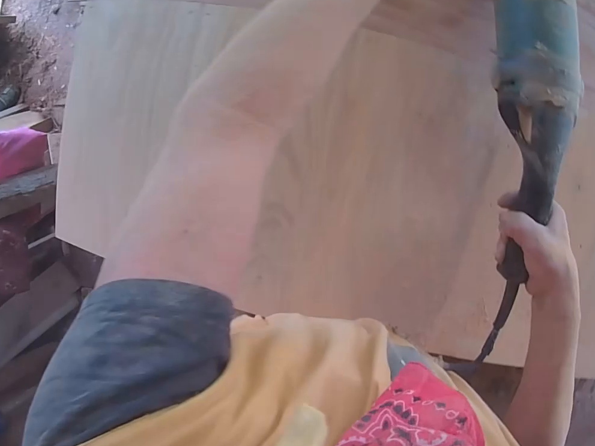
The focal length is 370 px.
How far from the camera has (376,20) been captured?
1.328ft

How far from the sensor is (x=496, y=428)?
0.822 feet

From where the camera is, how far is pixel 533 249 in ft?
1.04

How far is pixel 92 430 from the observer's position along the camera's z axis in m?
0.12

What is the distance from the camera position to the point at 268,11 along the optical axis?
25.3cm

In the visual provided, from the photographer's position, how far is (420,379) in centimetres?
20.7

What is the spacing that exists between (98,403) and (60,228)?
1.699 ft

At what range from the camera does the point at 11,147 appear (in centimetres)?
88.2

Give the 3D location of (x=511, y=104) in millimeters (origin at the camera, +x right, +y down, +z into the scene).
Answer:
(224, -118, 322)

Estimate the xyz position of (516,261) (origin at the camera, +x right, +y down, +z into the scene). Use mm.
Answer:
(249, 46, 366)

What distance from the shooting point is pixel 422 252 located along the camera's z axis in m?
0.48

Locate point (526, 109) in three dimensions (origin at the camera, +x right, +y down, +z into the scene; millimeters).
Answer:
(230, -107, 303)

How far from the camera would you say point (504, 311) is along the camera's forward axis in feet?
1.28
